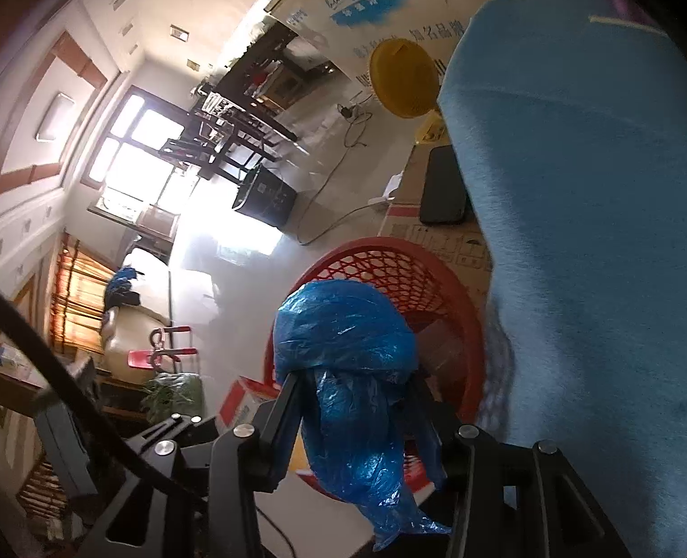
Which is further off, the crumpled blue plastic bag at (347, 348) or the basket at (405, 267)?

That's the basket.

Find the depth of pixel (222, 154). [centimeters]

The depth is 189.4 centimeters.

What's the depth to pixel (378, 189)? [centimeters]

The depth is 108.7 centimeters.

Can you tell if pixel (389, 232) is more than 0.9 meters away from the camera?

no

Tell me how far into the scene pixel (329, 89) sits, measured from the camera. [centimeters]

Close to 195.3 centimeters.

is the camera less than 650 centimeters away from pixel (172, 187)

yes

